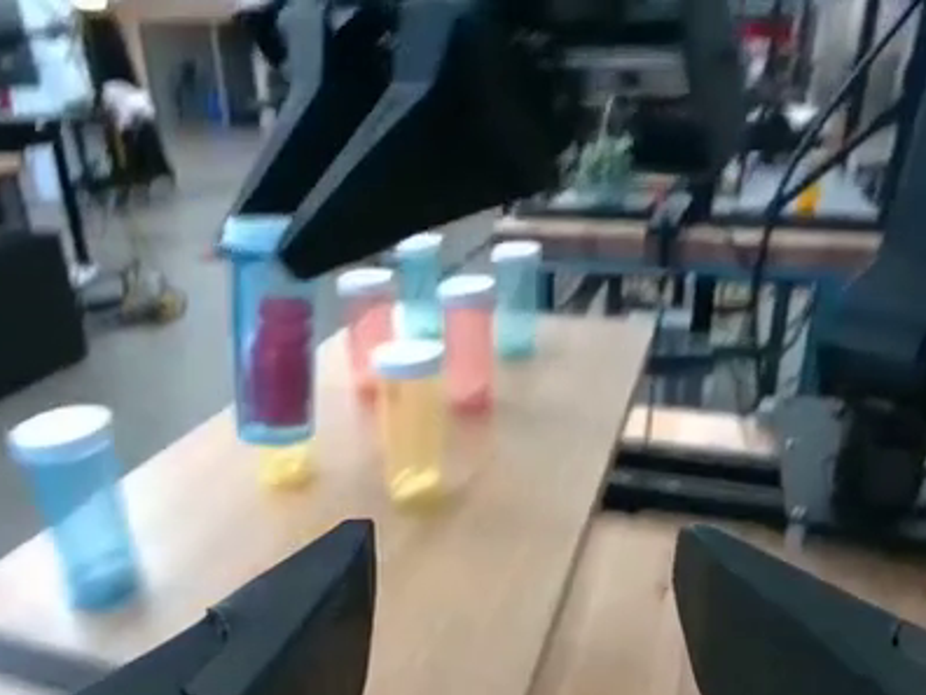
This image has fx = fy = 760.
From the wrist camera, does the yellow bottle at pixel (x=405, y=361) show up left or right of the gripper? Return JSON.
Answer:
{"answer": "left"}
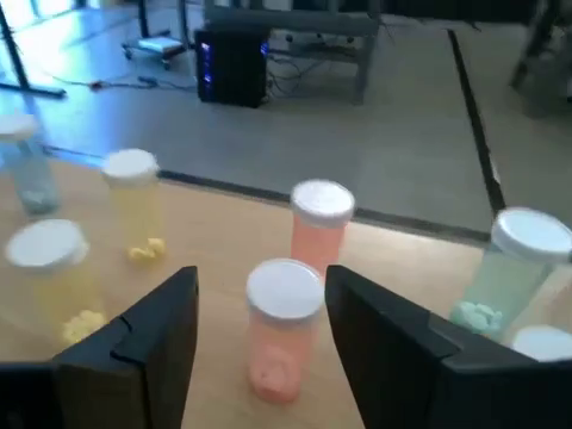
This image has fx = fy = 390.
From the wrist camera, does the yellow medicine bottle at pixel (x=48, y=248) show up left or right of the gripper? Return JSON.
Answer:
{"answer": "left"}
